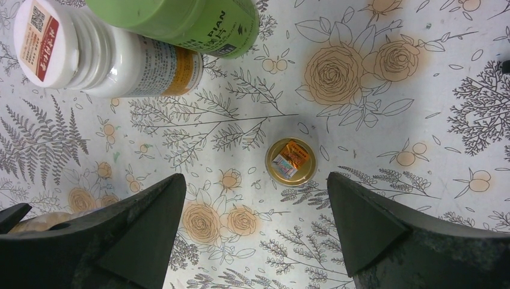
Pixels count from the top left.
The lateral move that lines the hand up with the white bottle located at (79, 54) is 0.079 m to the left.
The left/right gap between the gripper fingers and the round bottle cap located at (45, 32) measures 0.093 m to the left.
The arm's lateral step to align the jaws with the green-lidded bottle located at (209, 26) is 0.024 m to the left.
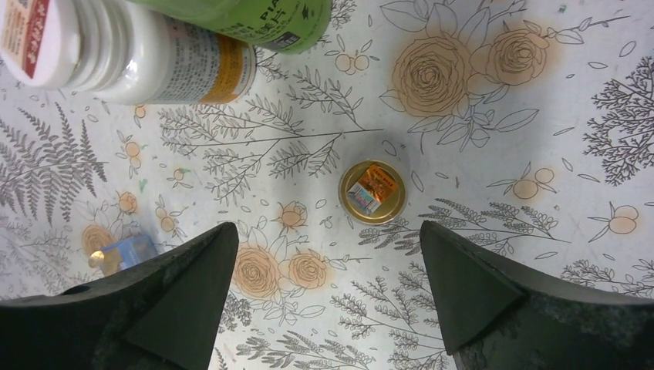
The lateral move that lines the hand up with the white bottle located at (101, 46) is 0.078 m to the left.
The left/right gap between the gripper fingers and the round bottle cap located at (42, 68) measures 0.094 m to the left.
The arm's lateral step to align the jaws with the green-lidded bottle located at (280, 25) is 0.021 m to the left.
